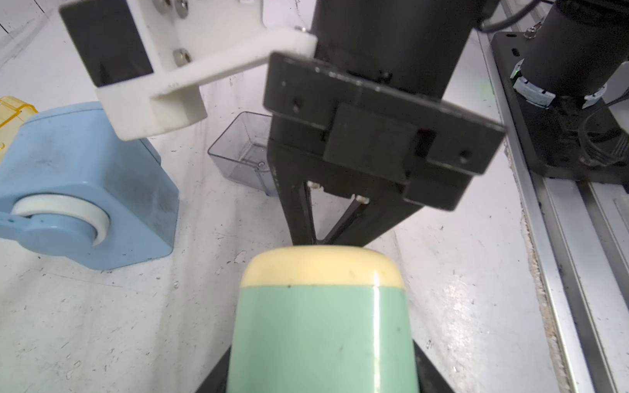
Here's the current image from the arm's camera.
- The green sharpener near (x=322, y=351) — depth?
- 64mm.
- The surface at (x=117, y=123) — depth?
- 101mm.
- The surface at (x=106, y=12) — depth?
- 85mm.
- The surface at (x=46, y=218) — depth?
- 113mm.
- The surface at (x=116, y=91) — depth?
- 96mm.
